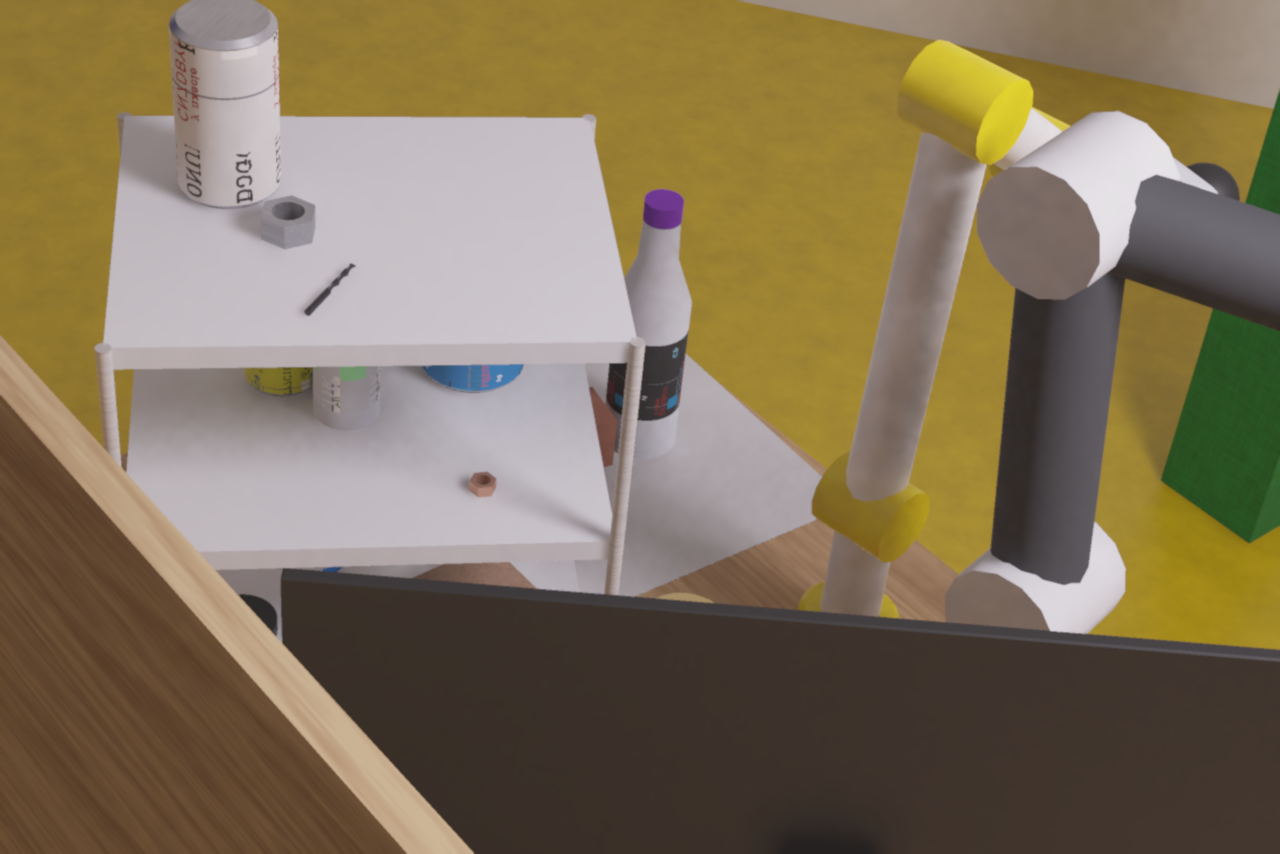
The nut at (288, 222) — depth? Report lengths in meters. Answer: The nut at (288, 222) sits about 1.38 m away.
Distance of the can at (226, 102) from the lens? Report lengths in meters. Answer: I'd estimate 1.36 m.
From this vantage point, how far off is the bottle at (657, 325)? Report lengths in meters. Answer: The depth is 1.71 m.
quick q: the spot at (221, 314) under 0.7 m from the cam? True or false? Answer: false
